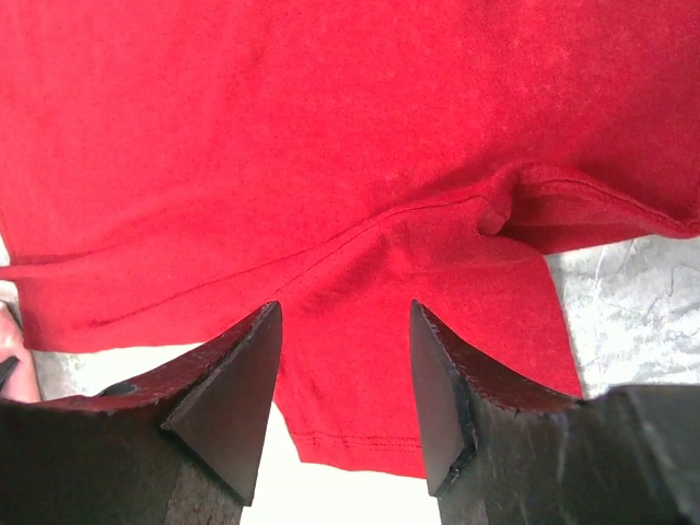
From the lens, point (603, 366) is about 18.2 cm away.
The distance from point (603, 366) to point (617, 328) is 1.8 cm.
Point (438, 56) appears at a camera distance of 19.0 cm.
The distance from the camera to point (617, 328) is 17.7 cm.
